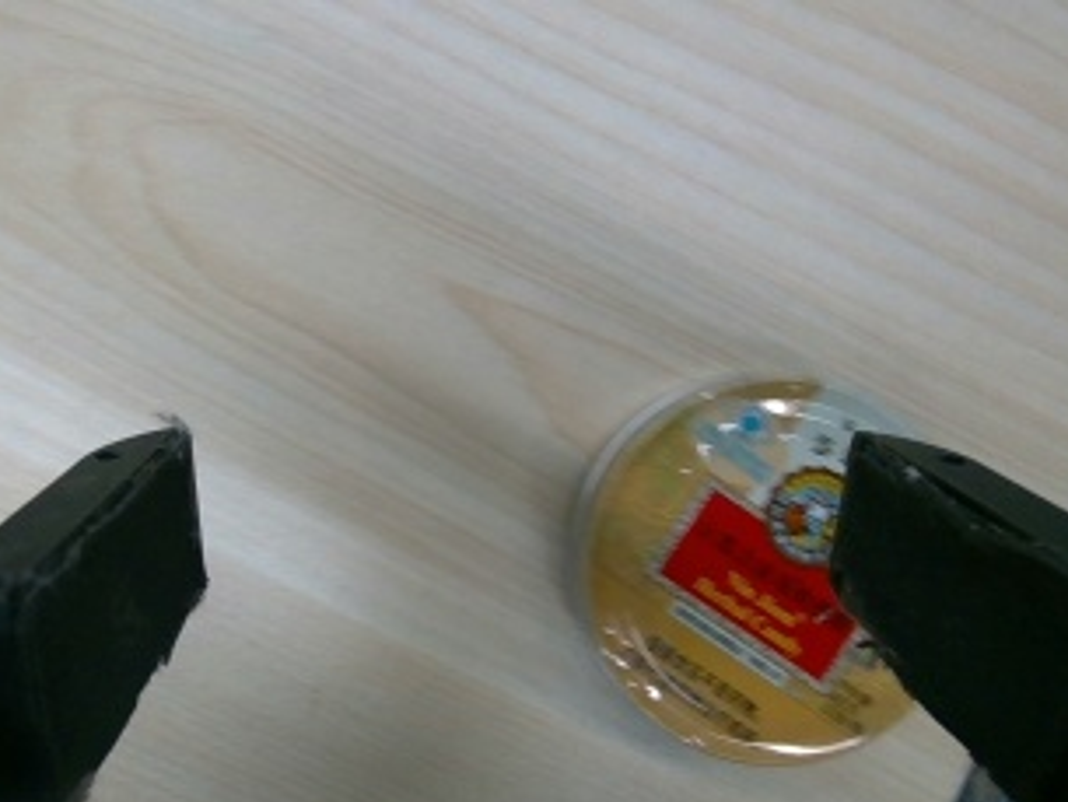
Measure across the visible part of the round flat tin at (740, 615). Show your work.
Physical size ≈ 6.8 cm
Edge pixels: (723, 382), (751, 760)
Size in pixels = √((751 - 723)² + (760 - 382)²) = 379 px
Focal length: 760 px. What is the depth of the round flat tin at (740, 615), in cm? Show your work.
Distance = focal length × physical size / size in pixels = 760 × 6.8 / 379 = 13.6 cm
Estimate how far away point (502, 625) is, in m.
0.157
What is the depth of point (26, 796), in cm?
6.4
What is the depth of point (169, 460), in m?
0.086
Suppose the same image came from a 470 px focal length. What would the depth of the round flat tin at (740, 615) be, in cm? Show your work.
Distance = focal length × physical size / size in pixels = 470 × 6.8 / 379 = 8.4 cm
